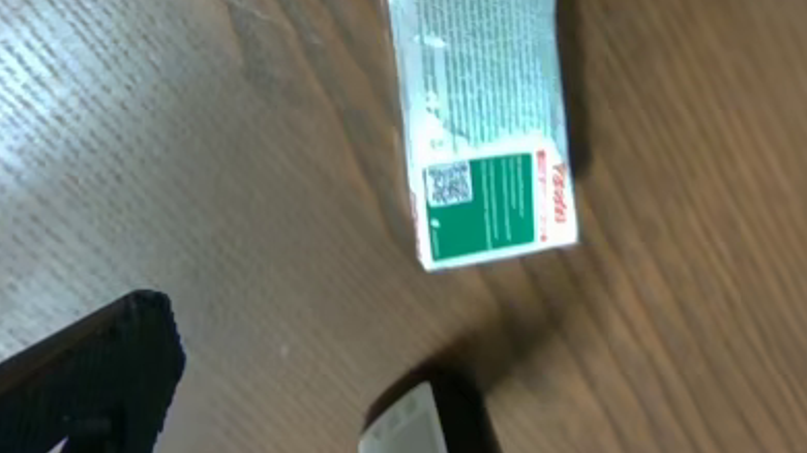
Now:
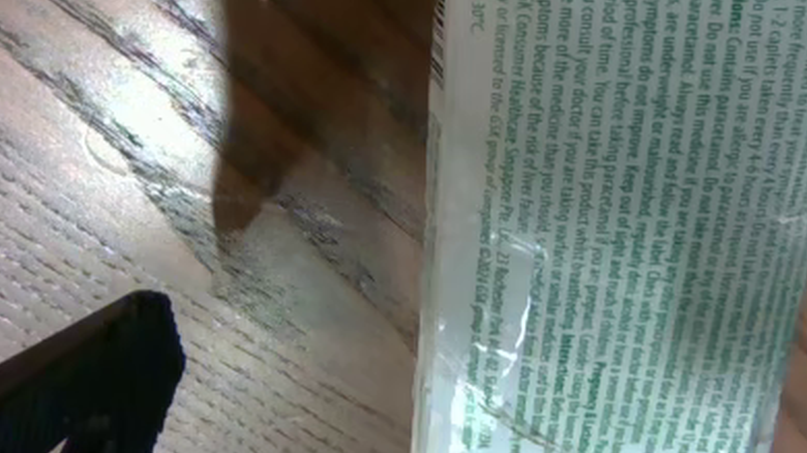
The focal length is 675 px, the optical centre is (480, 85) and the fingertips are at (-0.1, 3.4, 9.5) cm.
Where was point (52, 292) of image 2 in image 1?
[155, 56]
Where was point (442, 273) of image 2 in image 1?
[407, 66]
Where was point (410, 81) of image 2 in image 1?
out of view
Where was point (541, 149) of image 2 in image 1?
[436, 0]
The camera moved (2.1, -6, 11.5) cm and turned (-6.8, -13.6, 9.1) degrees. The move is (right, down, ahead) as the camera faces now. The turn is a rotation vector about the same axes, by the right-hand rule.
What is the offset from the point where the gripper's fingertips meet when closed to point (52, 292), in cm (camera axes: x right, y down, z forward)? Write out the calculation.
Match in image 1: (155, 56)
Lens distortion: small
With the camera's turn undone = (155, 56) rotated by (6.8, 13.6, -9.1) degrees = (327, 17)
Shift in x = 327 - 52 = 275 px
Pixels from centre = 327 - 480 = -153 px
Depth = (focal length · move right - pixels from centre · move ahead) / shift = (675 · 2.1 - (-153) · 11.5) / 275 = (1417.5 - (-1759.5)) / 275 = 3177 / 275 = 11.6 cm
Right of the camera = (x - centre x) · depth / focal length = (52 - 480) · 11.6 / 675 = -7.4 cm
Down from the camera = (y - centre y) · depth / focal length = (292 - 85) · 11.6 / 675 = 3.6 cm
From the fingertips = (right, down, depth) - fingertips = (-7.4, 3.6, 11.6) - (-0.1, 3.4, 9.5) = (-7.3, 0.2, 2.1) cm
If I closed now, would that point be between the fingertips? no
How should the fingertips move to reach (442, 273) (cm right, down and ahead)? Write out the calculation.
Match in image 1: (407, 66)
Lens distortion: small
With the camera's turn undone = (407, 66) rotated by (6.8, 13.6, -9.1) degrees = (559, -16)
Shift in y = -16 - 273 = -289 px
Pixels from centre = -16 - 85 = -101 px
Depth = (focal length · move down - pixels from centre · move ahead) / shift = (675 · (-6) - (-101) · 11.5) / (-289) = (-4050 - (-1161.5)) / (-289) = -2888.5 / (-289) = 10.0 cm
Right of the camera = (x - centre x) · depth / focal length = (442 - 480) · 10.0 / 675 = -0.6 cm
Down from the camera = (y - centre y) · depth / focal length = (273 - 85) · 10.0 / 675 = 2.8 cm
From the fingertips = (right, down, depth) - fingertips = (-0.6, 2.8, 10.0) - (-0.1, 3.4, 9.5) = (-0.5, -0.6, 0.5) cm
If I closed now, would that point be between the fingertips? maybe
